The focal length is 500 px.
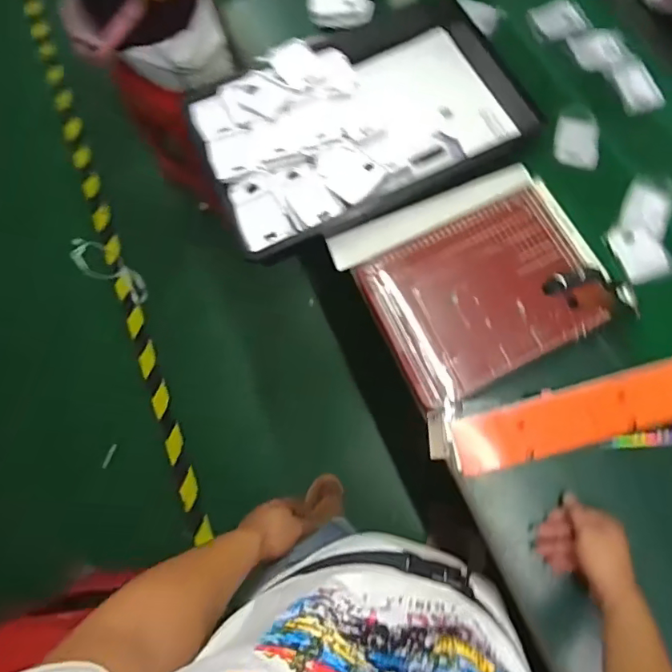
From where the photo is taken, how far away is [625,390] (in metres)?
0.71

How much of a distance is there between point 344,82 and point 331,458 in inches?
41.65

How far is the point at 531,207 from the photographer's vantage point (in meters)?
0.76

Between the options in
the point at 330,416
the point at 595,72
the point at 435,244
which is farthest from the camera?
the point at 330,416

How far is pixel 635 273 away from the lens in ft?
2.50

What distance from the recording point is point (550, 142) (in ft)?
2.75

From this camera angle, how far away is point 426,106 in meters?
0.89

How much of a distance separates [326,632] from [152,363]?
1472 mm

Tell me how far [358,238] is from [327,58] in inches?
13.64

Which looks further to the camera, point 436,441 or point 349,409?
point 349,409

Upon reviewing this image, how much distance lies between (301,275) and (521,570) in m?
1.12

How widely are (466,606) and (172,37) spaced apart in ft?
4.31

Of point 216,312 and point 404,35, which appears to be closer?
point 404,35

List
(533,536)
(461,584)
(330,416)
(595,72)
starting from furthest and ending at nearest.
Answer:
(330,416), (595,72), (533,536), (461,584)

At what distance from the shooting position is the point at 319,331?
1613 mm

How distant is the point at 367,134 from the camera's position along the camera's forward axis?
84.4cm

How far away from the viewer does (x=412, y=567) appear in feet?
1.56

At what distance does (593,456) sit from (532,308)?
231 millimetres

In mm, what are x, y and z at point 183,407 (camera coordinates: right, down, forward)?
(-446, 203, 1636)

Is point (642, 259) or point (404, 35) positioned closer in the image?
point (642, 259)

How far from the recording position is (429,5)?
2.927ft

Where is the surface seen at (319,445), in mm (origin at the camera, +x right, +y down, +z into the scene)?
(-38, 315, 1557)

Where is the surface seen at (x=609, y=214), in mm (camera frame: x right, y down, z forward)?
(474, -211, 798)
